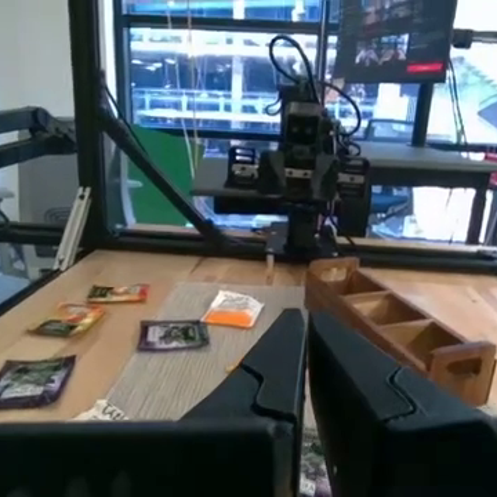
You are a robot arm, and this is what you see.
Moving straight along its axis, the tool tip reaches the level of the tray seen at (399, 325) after 29.7 cm.
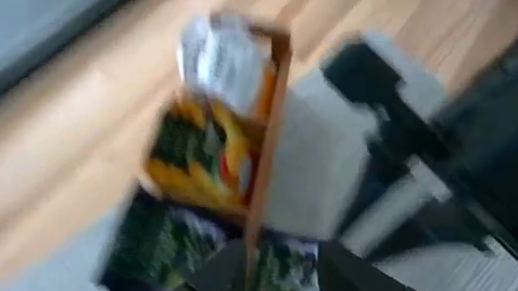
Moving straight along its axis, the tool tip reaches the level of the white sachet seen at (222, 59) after 19.7 cm.
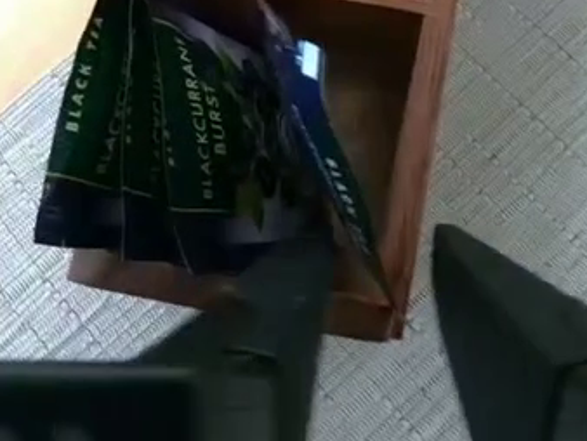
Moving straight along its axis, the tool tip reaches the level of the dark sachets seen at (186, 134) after 1.5 cm.
